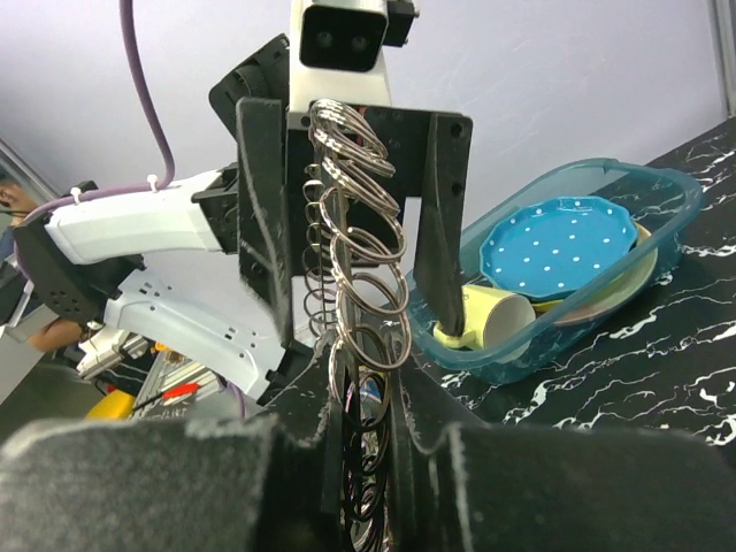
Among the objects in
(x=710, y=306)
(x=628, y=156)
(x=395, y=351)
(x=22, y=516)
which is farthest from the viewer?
(x=628, y=156)

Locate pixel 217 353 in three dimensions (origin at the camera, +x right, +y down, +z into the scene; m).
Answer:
(-0.174, 0.082, 0.505)

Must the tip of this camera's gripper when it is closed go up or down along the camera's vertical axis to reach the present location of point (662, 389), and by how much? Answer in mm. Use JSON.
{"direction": "down", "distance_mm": 85}

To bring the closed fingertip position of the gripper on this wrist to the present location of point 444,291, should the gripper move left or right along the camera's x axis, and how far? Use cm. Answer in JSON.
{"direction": "right", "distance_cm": 3.8}

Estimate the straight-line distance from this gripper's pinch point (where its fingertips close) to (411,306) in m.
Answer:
0.491

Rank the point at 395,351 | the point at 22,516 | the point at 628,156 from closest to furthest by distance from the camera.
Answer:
the point at 22,516, the point at 395,351, the point at 628,156

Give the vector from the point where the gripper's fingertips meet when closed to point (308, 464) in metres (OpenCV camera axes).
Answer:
(-0.005, 0.000, -0.103)

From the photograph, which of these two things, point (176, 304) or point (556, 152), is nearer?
point (176, 304)

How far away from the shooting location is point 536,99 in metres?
0.704

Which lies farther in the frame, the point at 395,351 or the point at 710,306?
the point at 710,306

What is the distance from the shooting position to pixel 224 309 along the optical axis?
2.788 feet

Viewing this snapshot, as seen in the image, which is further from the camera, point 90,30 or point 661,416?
point 90,30

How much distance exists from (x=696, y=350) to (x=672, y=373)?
3.5 cm

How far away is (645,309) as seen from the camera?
0.506 m

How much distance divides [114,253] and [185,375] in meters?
0.637

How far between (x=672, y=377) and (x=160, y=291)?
53.9 centimetres

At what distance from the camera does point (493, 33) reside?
651 millimetres

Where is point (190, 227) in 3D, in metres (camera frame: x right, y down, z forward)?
(-0.153, -0.045, 0.378)

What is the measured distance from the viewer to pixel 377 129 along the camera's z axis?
0.246m

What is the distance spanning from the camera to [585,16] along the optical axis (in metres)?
0.649

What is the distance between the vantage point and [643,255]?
459mm

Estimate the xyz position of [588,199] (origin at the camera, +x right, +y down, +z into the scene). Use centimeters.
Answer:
(29.8, -11.2, 61.8)

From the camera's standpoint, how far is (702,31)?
2.202ft

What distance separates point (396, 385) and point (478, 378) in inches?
18.72

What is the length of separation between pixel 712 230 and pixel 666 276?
88 millimetres

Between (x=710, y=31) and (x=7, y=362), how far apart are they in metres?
3.164

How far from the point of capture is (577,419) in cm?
45.1
